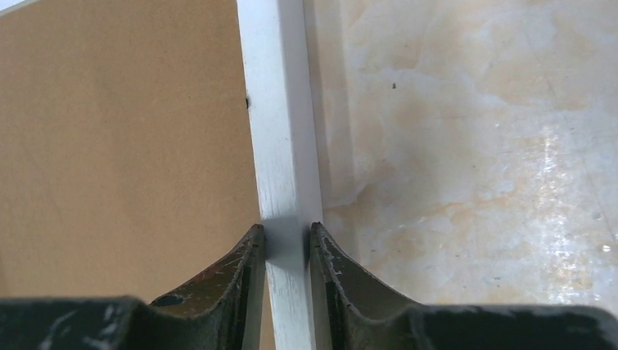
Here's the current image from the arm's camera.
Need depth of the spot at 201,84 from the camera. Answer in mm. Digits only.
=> 166
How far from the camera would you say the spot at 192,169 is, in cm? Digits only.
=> 17.3
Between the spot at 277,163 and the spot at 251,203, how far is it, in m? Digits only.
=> 0.035
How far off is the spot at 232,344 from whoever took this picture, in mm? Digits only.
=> 72
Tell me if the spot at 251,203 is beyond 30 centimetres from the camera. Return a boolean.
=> false
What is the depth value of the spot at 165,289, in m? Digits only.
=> 0.188
